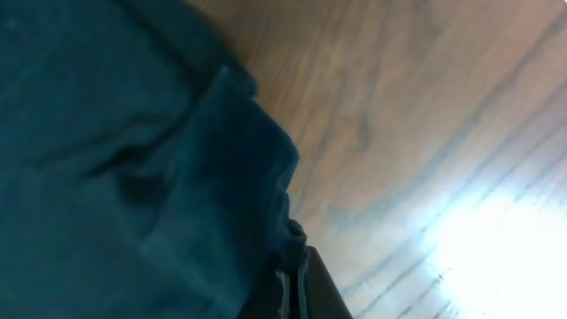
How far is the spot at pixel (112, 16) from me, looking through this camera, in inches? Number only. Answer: 9.4
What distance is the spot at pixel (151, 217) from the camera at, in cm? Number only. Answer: 26.4
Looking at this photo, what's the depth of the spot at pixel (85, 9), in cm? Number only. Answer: 24.1
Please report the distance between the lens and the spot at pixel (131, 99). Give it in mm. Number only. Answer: 252
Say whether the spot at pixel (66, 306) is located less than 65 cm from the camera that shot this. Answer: yep
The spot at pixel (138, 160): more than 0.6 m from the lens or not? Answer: nope
